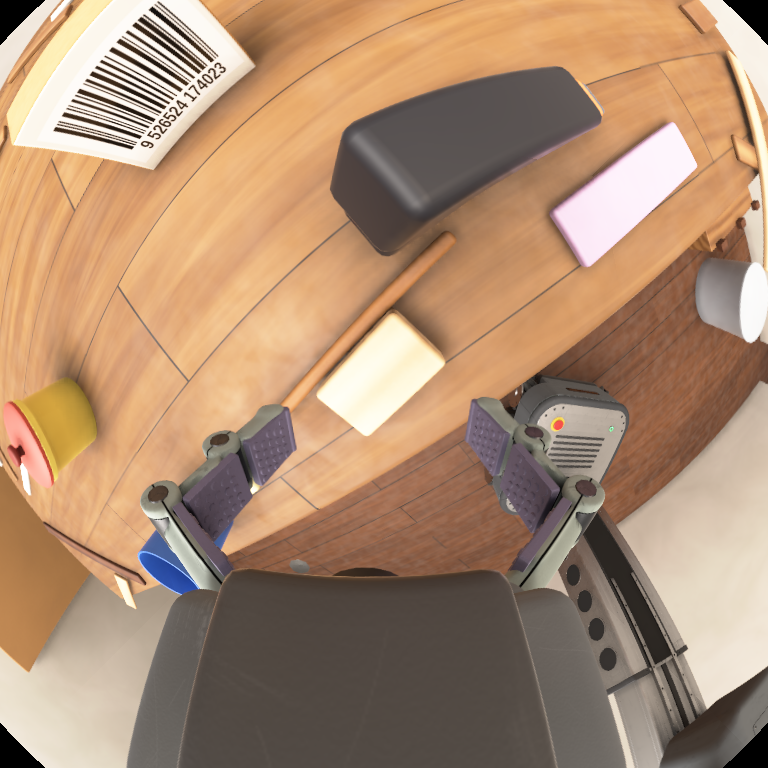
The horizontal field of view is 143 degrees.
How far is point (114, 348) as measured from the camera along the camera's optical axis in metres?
0.221

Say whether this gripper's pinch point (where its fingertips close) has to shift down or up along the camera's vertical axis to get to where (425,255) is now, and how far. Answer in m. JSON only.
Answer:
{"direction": "up", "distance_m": 0.096}

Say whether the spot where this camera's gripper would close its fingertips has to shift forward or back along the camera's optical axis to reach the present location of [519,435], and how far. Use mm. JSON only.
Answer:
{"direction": "back", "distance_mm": 34}

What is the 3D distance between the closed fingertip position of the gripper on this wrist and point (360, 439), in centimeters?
11.3

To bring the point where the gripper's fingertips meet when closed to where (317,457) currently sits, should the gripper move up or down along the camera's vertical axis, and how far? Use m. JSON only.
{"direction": "down", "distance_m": 0.048}

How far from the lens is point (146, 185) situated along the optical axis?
0.166 meters

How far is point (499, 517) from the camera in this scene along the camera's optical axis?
50.26 inches

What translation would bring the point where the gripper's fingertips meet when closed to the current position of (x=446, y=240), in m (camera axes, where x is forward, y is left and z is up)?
(0.039, -0.044, 0.106)

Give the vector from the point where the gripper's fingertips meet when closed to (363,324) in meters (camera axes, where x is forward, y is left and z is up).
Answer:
(0.061, 0.009, 0.054)

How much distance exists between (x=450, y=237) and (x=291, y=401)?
160 millimetres

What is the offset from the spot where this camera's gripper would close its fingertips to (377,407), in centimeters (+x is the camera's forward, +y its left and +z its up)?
(7.2, 0.0, -0.1)

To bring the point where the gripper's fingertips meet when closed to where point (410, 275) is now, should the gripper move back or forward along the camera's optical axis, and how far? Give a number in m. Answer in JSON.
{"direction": "forward", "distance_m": 0.048}

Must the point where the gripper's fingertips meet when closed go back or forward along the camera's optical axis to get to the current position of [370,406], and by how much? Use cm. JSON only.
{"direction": "forward", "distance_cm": 7.2}

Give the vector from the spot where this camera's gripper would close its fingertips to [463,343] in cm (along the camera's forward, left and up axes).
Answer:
(7.5, -6.2, 4.4)

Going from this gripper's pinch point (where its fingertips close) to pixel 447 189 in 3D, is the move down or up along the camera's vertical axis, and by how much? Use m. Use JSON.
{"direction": "up", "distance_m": 0.077}

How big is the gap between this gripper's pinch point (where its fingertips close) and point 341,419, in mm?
106

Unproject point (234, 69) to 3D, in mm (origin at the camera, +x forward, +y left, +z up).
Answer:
(120, 109, 229)

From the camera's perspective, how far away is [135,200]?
6.69 inches
